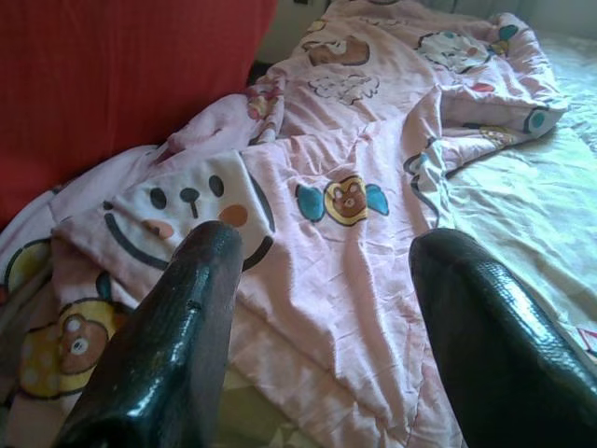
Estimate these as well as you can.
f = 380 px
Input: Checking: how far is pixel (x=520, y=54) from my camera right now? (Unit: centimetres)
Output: Pixel (x=520, y=54) sits about 99.4 cm away.
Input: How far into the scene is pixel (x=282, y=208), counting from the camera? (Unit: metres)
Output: Pixel (x=282, y=208) sits about 0.431 m away.
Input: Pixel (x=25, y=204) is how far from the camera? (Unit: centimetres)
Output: 40.6 cm from the camera.
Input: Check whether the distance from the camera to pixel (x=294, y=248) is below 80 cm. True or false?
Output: True
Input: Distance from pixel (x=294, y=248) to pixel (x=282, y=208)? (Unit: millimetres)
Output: Just about 50 mm.
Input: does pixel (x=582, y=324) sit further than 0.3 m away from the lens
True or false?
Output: True
